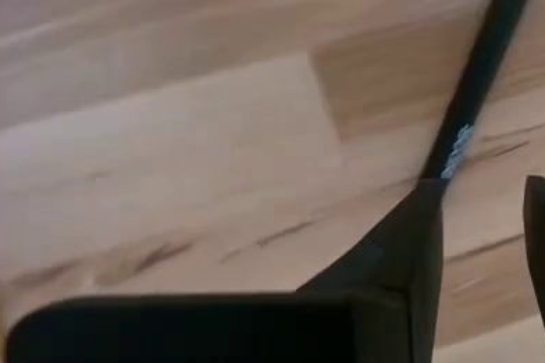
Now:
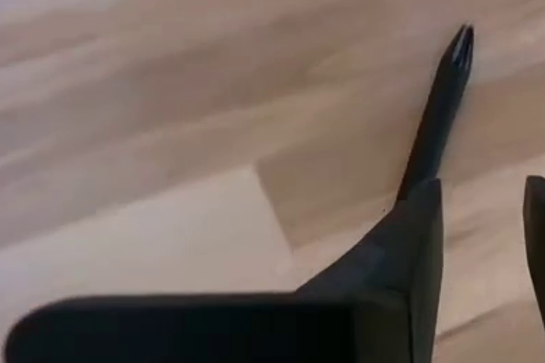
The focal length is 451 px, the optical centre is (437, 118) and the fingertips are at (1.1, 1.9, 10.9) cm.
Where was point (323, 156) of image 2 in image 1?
[379, 48]
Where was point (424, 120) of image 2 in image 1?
[486, 24]
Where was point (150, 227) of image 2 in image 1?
[201, 107]
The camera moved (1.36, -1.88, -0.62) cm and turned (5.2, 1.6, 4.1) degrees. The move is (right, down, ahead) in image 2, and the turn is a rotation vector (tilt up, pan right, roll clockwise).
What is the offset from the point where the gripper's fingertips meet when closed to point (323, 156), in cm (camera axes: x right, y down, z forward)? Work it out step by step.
Same point in image 1: (379, 48)
Lens distortion: small
Corrected for the turn = (379, 48) rotated by (-5.2, -1.6, -4.1) degrees = (363, 94)
Shift in y = 94 - 156 = -62 px
Pixels from centre = 94 - 118 = -24 px
Depth = (focal length · move down - pixels from centre · move ahead) / shift = (451 · (-1.88) - (-24) · (-0.62)) / (-62) = (-847.88 - 14.88) / (-62) = -862.76 / (-62) = 13.9 cm
Right of the camera = (x - centre x) · depth / focal length = (323 - 437) · 13.9 / 451 = -3.5 cm
Down from the camera = (y - centre y) · depth / focal length = (156 - 118) · 13.9 / 451 = 1.2 cm
From the fingertips = (right, down, depth) - fingertips = (-3.5, 1.2, 13.9) - (1.1, 1.9, 10.9) = (-4.6, -0.7, 3.0) cm
Between the fingers? no
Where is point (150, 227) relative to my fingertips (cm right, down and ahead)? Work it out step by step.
Same point in image 1: (201, 107)
Lens distortion: small
Corrected for the turn = (201, 107) rotated by (-5.2, -1.6, -4.1) degrees = (185, 166)
Shift in y = 166 - 227 = -61 px
Pixels from centre = 166 - 118 = 48 px
Depth = (focal length · move down - pixels from centre · move ahead) / shift = (451 · (-1.88) - 48 · (-0.62)) / (-61) = (-847.88 - (-29.76)) / (-61) = -818.12 / (-61) = 13.4 cm
Right of the camera = (x - centre x) · depth / focal length = (150 - 437) · 13.4 / 451 = -8.5 cm
Down from the camera = (y - centre y) · depth / focal length = (227 - 118) · 13.4 / 451 = 3.2 cm
From the fingertips = (right, down, depth) - fingertips = (-8.5, 3.2, 13.4) - (1.1, 1.9, 10.9) = (-9.6, 1.3, 2.5) cm
Between the fingers? no
